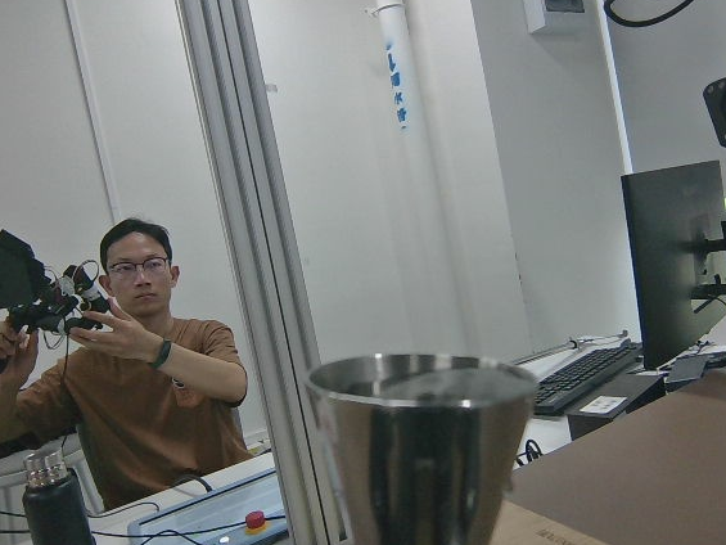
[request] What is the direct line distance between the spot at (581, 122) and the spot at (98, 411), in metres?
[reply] 2.27 meters
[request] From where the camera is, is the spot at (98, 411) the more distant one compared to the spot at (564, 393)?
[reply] Yes
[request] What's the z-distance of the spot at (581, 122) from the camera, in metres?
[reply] 2.68 meters
